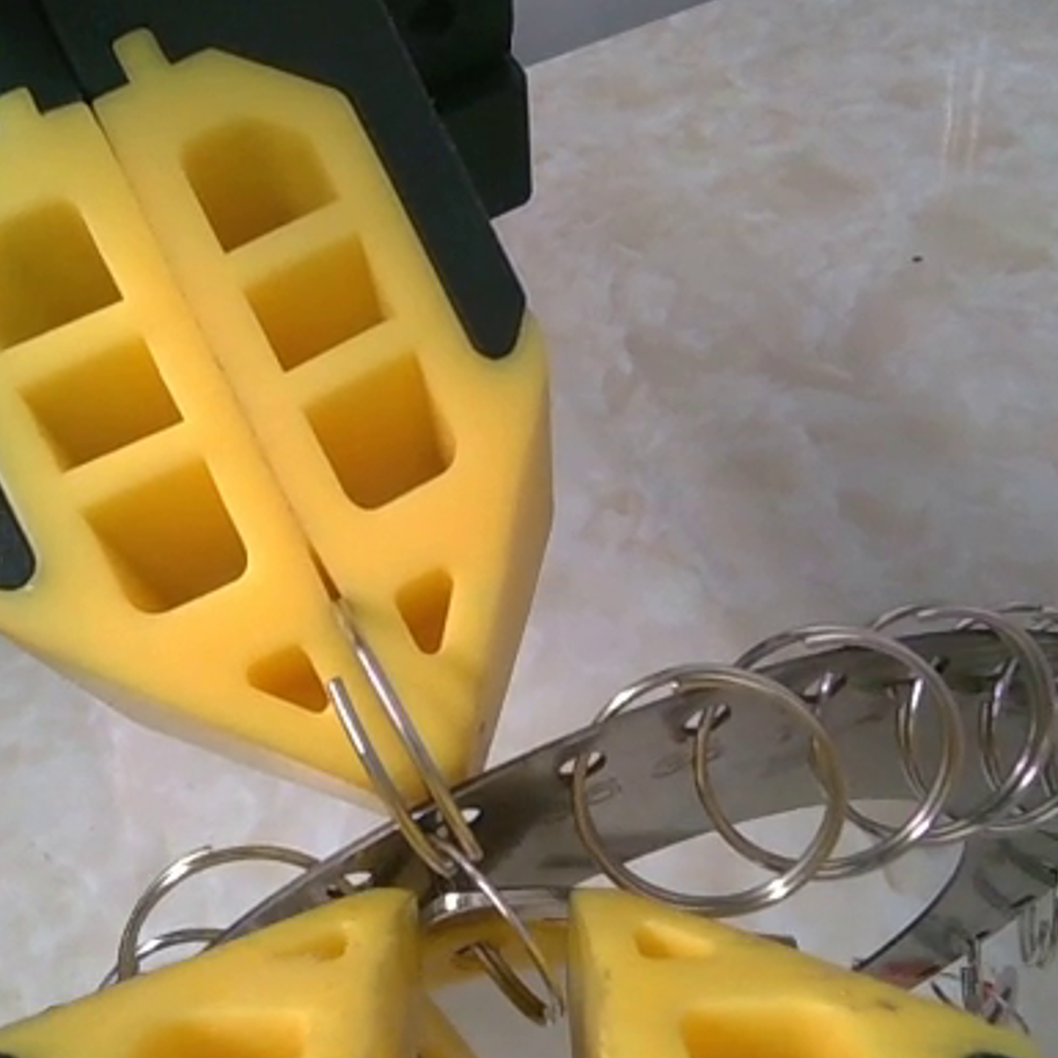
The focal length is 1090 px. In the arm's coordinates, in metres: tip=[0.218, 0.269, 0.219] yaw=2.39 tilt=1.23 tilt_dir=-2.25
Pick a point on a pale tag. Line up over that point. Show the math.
Pale tag: at (485, 1042)
Going straight down, the gripper lands at: (532, 1022)
Error right in the image ≈ -0.006 m
Error up in the image ≈ 0.002 m
Image right, in the arm's axes = (cos(yaw), sin(yaw)) = (cos(2.39), sin(2.39)) = (-0.731, 0.683)
Image up, in the arm's axes = (-sin(yaw), cos(yaw)) = (-0.683, -0.731)
Move = error right × image right + error up × image up = -0.006 × (-0.731, 0.683) + 0.002 × (-0.683, -0.731) = (0.003, -0.006) m
New position = tip + move = (0.218, 0.269) + (0.003, -0.006) = (0.221, 0.263) m
Length of the move = √(0.003² + (-0.006)²) = 0.007 m
Already lined up (within 0.02 m)? 0.007 < 0.02, so yes
